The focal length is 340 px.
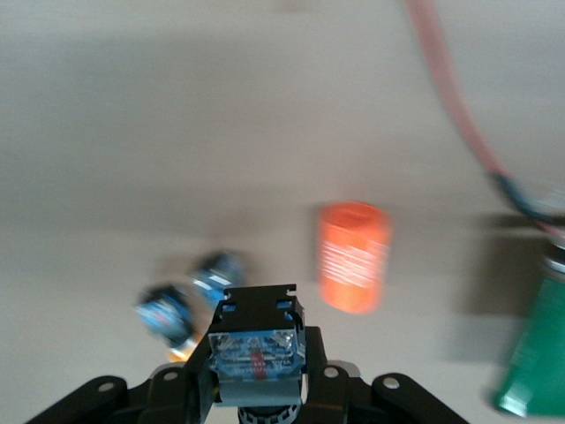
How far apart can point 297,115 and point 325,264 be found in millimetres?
130

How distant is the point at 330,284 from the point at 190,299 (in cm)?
13.6

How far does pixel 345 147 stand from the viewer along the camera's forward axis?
0.25 meters

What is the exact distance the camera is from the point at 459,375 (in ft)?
1.21

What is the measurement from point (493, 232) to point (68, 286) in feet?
1.26

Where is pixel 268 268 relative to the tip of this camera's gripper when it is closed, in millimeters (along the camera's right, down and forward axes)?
(-4, -15, 141)

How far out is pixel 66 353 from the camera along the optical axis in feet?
1.22

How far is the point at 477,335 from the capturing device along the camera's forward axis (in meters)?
0.34

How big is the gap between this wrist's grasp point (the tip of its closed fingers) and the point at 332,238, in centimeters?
12.1

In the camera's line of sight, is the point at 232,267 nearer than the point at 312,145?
No

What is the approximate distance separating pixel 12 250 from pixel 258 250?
0.22 m

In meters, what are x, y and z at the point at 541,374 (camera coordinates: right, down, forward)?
(0.223, 0.138, 0.295)

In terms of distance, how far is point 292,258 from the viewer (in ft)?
0.98

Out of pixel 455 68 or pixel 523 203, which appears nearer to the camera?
pixel 455 68

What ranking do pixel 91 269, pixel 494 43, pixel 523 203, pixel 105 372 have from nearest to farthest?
pixel 494 43, pixel 523 203, pixel 91 269, pixel 105 372

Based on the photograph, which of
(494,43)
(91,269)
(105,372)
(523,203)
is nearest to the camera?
(494,43)

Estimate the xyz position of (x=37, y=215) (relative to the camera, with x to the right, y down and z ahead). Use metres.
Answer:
(-0.209, -0.001, 0.286)

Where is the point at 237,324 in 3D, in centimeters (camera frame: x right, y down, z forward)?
(-1.7, 4.0, 12.5)

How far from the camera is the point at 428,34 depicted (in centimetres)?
21.2

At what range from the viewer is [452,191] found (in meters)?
0.26

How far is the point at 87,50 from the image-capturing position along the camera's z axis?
22.3 cm

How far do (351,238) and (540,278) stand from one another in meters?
0.19

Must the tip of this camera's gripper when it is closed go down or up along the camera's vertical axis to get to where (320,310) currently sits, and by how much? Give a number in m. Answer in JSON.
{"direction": "down", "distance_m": 0.029}

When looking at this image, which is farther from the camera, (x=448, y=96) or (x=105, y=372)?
(x=105, y=372)

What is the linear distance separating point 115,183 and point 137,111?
0.06 meters

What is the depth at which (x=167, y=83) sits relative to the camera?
9.12 inches

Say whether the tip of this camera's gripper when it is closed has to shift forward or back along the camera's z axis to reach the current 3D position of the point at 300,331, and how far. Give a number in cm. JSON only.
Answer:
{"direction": "back", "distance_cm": 3.5}
